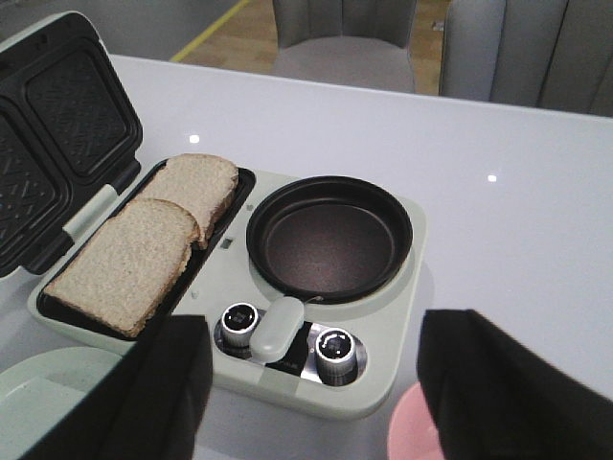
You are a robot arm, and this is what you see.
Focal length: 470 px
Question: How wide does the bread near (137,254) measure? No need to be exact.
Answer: ~133 millimeters

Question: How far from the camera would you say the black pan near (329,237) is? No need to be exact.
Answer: ~490 millimeters

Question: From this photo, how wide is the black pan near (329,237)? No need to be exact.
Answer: ~160 millimeters

